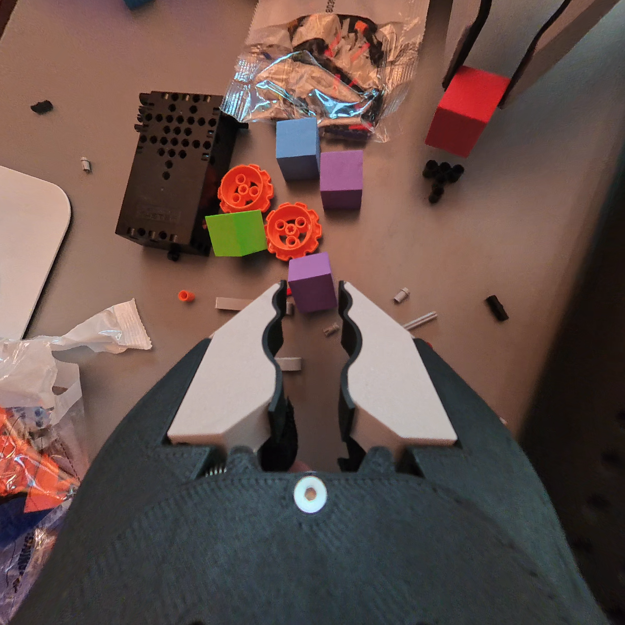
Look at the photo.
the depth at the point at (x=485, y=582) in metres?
0.039 meters
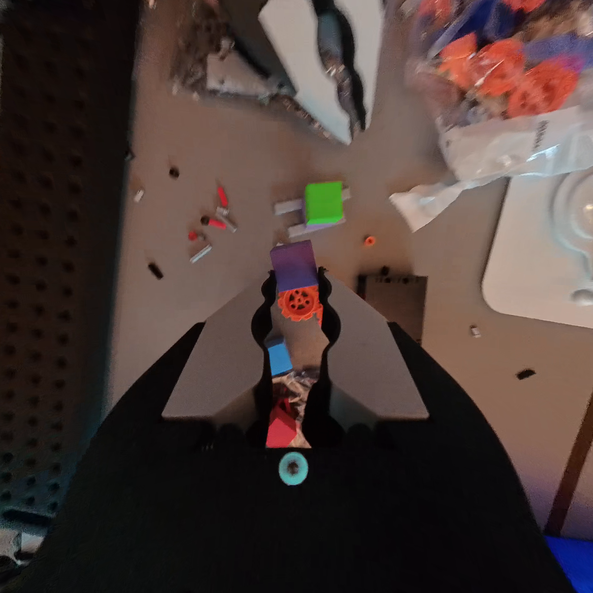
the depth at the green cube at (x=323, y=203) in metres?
0.180 meters
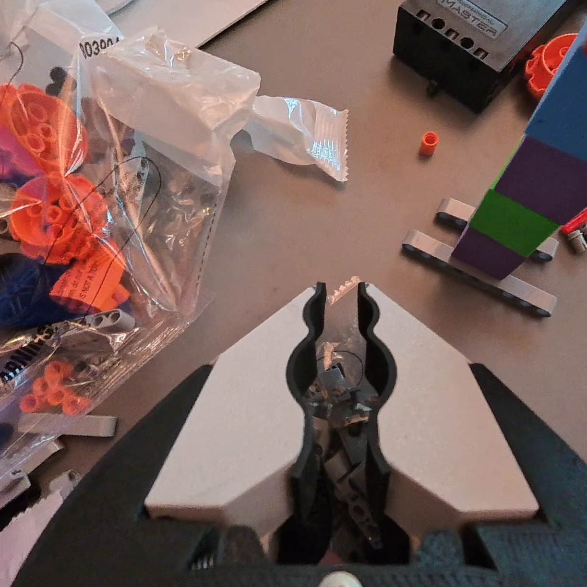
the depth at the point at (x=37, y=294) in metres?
0.174 meters
